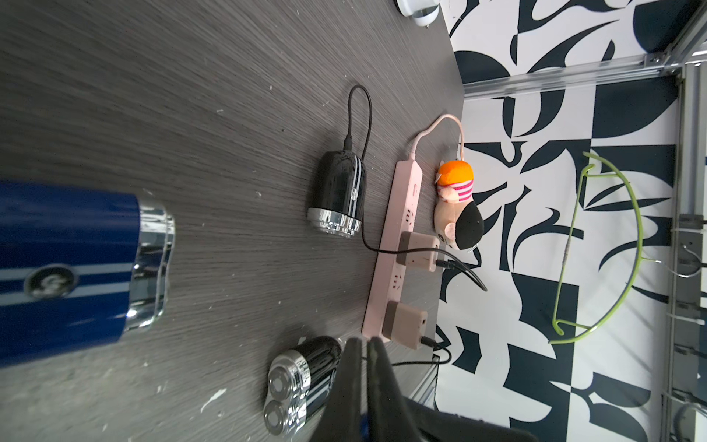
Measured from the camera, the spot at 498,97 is 70.2 centimetres away.
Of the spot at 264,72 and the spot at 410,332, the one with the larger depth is the spot at 410,332.
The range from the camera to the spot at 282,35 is 17.8 centimetres.
